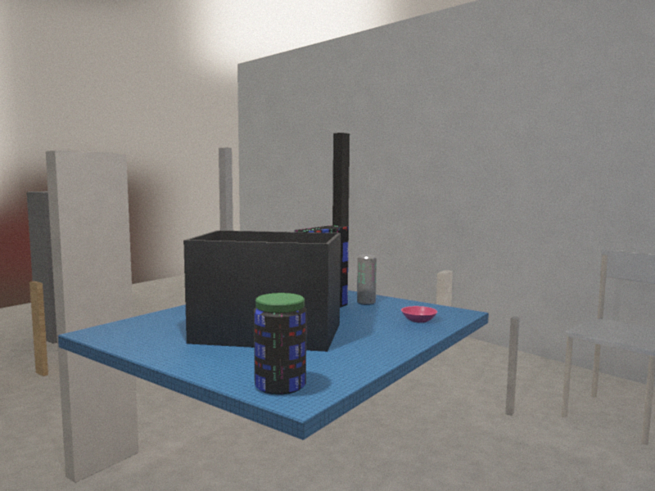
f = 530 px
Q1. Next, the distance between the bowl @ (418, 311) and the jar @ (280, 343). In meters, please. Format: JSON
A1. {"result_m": 0.58}

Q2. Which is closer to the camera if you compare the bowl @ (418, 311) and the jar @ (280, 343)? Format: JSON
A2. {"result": "jar"}

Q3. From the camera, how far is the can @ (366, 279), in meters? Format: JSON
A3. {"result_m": 1.45}

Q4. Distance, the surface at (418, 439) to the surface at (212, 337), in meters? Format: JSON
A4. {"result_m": 1.74}

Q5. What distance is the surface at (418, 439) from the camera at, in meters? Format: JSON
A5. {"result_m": 2.54}

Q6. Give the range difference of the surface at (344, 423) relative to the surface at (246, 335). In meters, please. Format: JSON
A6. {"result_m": 1.60}

